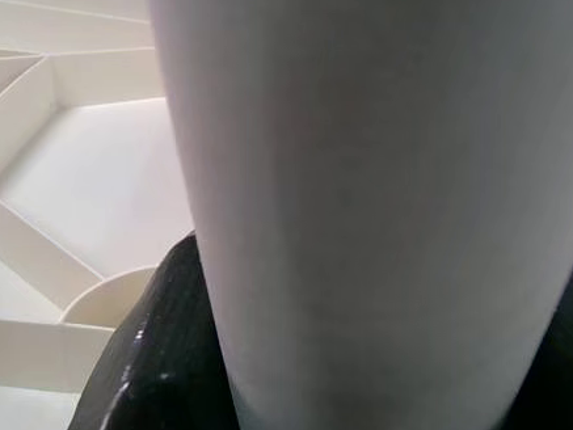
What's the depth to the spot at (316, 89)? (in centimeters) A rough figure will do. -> about 4 centimeters
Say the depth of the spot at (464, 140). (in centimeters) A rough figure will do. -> about 4 centimeters
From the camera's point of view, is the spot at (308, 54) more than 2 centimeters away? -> yes
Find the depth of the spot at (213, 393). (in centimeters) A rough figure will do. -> about 6 centimeters
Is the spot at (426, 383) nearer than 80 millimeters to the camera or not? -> yes
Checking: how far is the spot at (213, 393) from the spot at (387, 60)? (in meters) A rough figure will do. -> about 0.04 meters
